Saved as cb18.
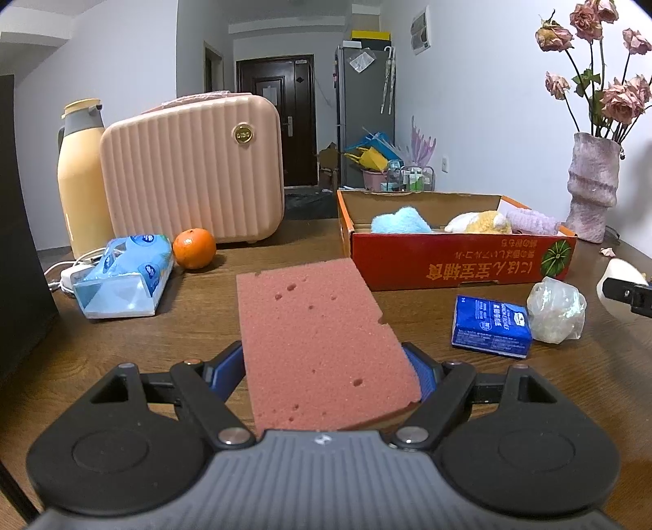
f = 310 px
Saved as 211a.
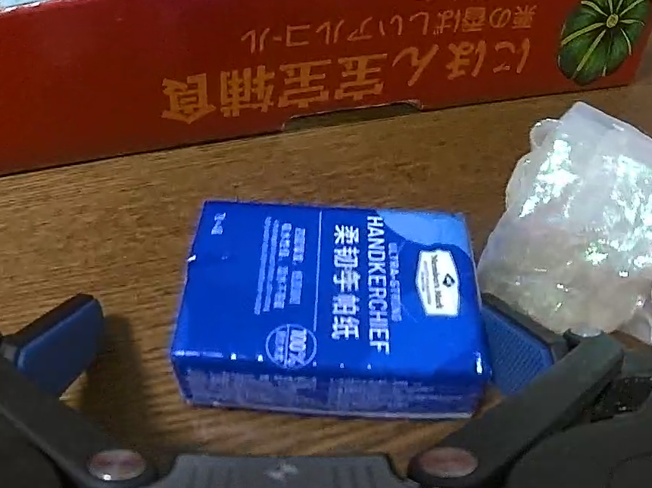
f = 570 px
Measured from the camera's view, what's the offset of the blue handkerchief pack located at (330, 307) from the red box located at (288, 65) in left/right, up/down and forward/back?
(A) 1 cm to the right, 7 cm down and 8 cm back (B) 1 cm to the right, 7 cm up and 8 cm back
(A) 1 cm to the right, 7 cm down and 8 cm back
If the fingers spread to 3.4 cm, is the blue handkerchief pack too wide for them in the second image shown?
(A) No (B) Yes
(B) Yes
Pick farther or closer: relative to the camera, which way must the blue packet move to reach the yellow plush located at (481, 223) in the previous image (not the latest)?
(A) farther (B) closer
(A) farther
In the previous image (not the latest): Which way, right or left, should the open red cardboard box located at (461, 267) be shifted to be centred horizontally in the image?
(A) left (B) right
(A) left
